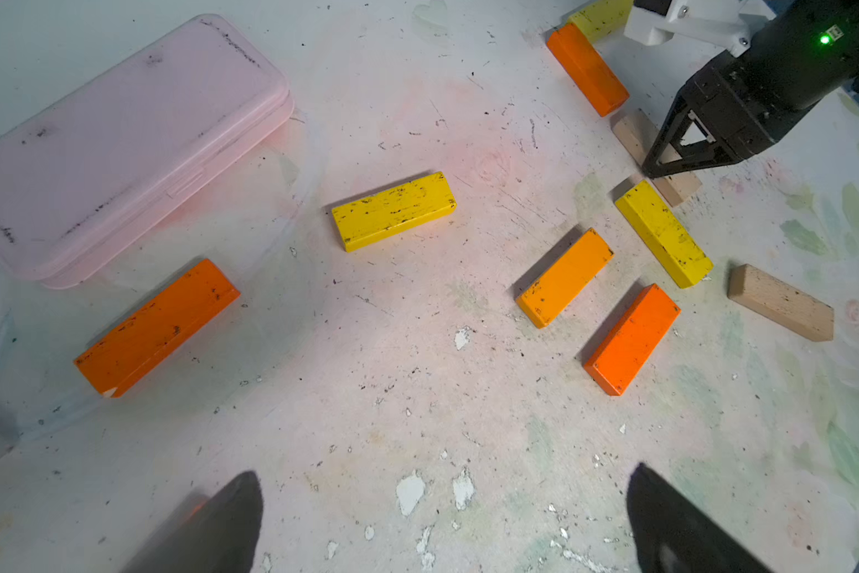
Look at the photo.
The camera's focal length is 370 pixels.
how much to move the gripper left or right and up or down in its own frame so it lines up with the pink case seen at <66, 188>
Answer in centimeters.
left: 22.8 cm, then up: 2.4 cm

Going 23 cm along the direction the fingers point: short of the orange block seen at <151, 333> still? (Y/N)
N

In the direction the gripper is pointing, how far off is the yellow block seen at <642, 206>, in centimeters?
around 23.6 cm

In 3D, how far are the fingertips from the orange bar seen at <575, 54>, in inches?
around 14.0 in

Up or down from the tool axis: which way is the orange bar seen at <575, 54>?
up

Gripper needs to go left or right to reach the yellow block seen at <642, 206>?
right

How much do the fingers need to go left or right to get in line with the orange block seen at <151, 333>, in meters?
left: 0.178 m

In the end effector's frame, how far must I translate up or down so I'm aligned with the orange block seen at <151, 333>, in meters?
down: 0.051 m

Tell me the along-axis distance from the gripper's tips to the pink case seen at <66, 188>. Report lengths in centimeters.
around 15.7 cm

